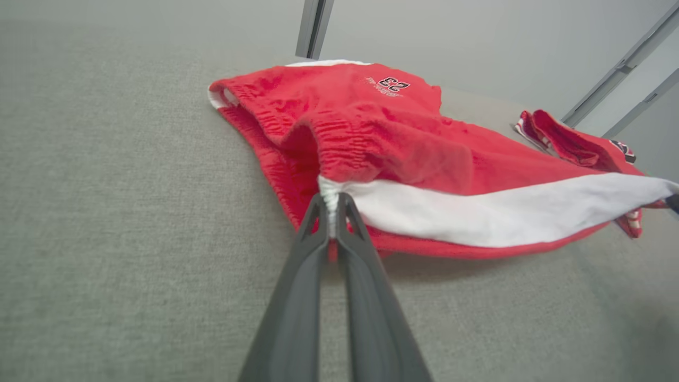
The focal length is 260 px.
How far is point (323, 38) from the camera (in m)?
0.676
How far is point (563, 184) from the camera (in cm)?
17.6
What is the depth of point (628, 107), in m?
0.905
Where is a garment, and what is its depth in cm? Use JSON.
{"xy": [463, 195], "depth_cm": 16.3}
